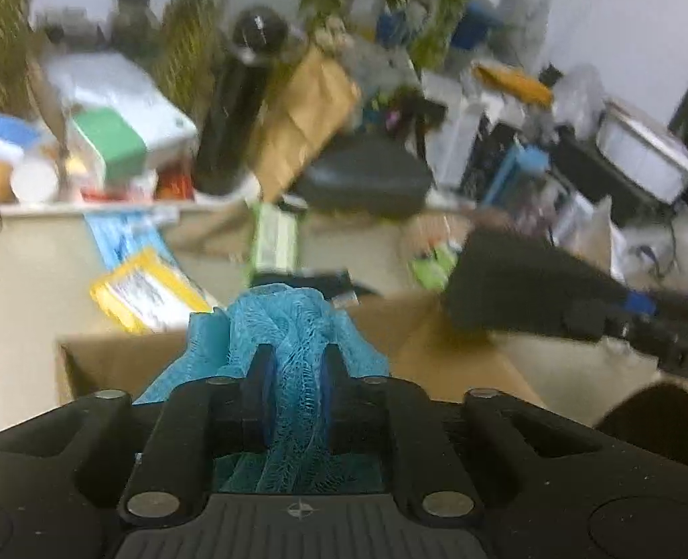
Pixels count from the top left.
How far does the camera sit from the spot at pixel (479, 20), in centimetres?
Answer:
It's roughly 120.8 centimetres from the lens.
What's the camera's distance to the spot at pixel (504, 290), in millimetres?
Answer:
Looks like 245 millimetres.
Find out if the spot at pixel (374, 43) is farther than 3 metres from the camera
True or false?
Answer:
False.
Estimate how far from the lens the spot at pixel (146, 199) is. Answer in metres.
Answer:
I'd say 0.542 metres.
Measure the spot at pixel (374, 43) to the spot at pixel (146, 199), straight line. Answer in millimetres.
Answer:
About 885 millimetres.
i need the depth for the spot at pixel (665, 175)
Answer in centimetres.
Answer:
Around 74.5 centimetres.
